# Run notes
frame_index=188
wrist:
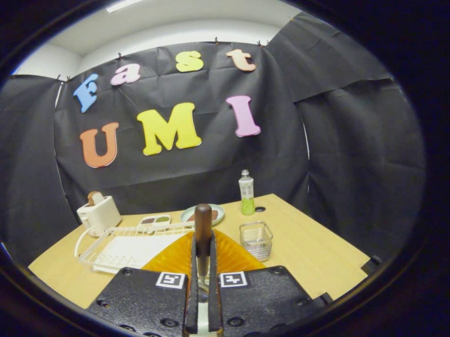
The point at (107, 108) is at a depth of 66.4 centimeters.
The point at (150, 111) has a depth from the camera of 75.3 centimeters.
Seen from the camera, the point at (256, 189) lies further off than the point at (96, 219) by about 51.6 centimeters.
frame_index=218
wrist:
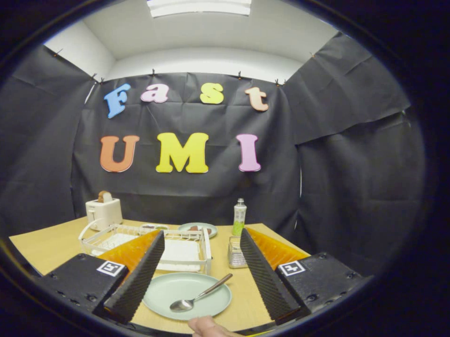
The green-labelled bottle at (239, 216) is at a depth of 68.8 centimeters.
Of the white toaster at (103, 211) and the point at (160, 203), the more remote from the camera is the point at (160, 203).
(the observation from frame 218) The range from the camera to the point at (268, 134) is 109.4 centimeters.
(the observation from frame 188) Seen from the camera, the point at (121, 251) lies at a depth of 33.1 centimeters.
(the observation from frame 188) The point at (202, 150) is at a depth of 84.5 centimeters.
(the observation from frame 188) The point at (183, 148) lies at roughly 81.8 centimeters from the camera.
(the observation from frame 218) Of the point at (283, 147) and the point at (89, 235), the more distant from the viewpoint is the point at (283, 147).
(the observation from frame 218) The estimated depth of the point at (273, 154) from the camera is 110.1 centimeters.
